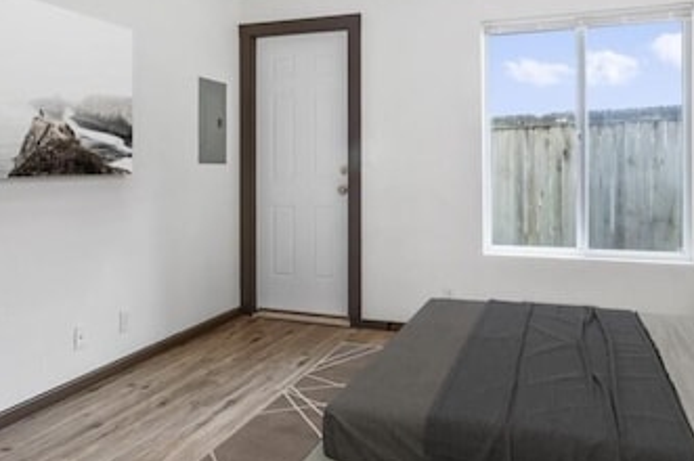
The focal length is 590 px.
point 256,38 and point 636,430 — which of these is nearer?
point 636,430

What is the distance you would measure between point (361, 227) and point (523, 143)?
1342 mm

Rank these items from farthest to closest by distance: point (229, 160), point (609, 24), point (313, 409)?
1. point (229, 160)
2. point (609, 24)
3. point (313, 409)

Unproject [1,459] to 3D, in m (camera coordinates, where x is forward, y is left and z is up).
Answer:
(2.61, 1.50, -0.98)

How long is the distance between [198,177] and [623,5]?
316 cm

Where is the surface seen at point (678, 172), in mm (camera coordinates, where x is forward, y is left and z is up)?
(3974, -2199, 398)

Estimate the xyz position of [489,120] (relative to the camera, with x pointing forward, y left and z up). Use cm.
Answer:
(432, -104, 82)

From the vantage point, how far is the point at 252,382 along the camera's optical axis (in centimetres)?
350

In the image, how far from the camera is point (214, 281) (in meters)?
4.57

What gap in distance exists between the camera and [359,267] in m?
4.58

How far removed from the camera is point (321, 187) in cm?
474

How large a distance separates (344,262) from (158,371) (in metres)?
1.67

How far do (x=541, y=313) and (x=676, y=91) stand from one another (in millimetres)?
2116

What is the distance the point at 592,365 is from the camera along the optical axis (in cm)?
217

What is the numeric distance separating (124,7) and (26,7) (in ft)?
2.56

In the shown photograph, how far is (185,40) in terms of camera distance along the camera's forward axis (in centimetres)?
406

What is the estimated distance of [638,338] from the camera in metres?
2.49

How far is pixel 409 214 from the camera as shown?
14.6 ft

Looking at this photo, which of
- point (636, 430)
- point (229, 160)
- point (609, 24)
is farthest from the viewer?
point (229, 160)

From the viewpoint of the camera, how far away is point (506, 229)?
4368 millimetres

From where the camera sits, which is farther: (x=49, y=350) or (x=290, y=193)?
(x=290, y=193)

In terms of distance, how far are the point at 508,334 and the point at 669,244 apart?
215 centimetres

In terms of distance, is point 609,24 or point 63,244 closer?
point 63,244
